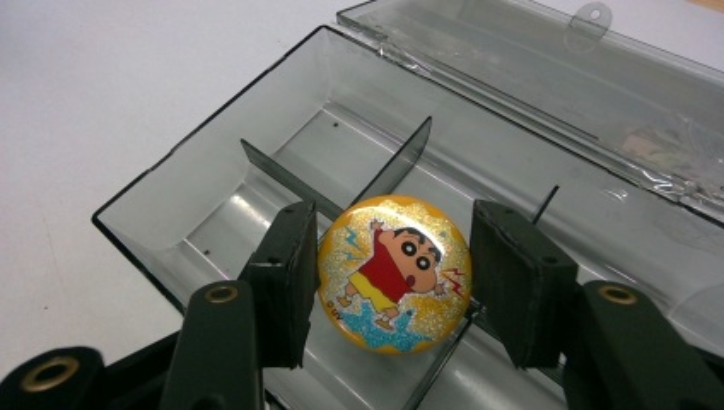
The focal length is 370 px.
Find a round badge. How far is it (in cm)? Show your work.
Location: (395, 269)
Opposite edges: (394, 195), (394, 352)
Apparent span = 352 - 195 = 157 px
Physical span ~ 3.6 cm
Distance = focal length * physical span / apparent span = 370 * 3.6 / 157 = 8.5 cm
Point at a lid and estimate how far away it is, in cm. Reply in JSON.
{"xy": [612, 98], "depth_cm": 18.9}
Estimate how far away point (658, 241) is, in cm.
13.0
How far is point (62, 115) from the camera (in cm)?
21.0
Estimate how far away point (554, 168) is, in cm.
13.8
